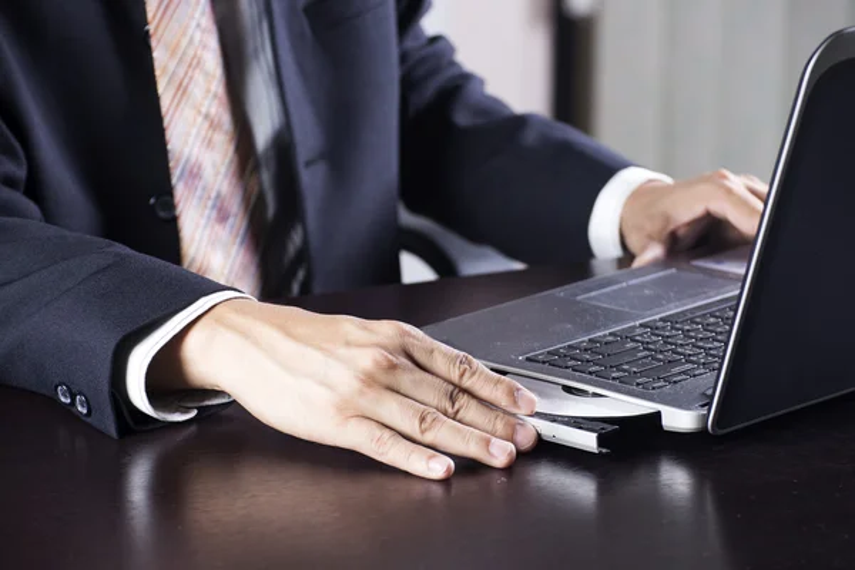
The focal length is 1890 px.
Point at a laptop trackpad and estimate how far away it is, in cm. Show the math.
Location: (660, 291)
Opposite edges: (579, 299), (736, 282)
Size in the image = sqrt((736 - 579)^2 + (299 - 282)^2) = 158 px
Actual size: about 12.0 cm
Depth = focal length * actual size / size in the image = 1890 * 12.0 / 158 = 143.5 cm
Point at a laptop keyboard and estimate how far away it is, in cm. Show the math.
Location: (651, 349)
Opposite edges: (526, 359), (728, 334)
Size in the image = sqrt((728 - 526)^2 + (359 - 334)^2) = 204 px
Actual size: about 13.3 cm
Depth = focal length * actual size / size in the image = 1890 * 13.3 / 204 = 123.2 cm
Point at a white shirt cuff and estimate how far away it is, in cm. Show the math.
Location: (153, 346)
Opposite edges: (151, 416), (204, 297)
Size in the image = sqrt((204 - 151)^2 + (416 - 297)^2) = 130 px
Actual size: about 8.4 cm
Depth = focal length * actual size / size in the image = 1890 * 8.4 / 130 = 122.1 cm
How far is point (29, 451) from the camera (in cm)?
116.8
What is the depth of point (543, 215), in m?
1.808
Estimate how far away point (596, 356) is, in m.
1.224
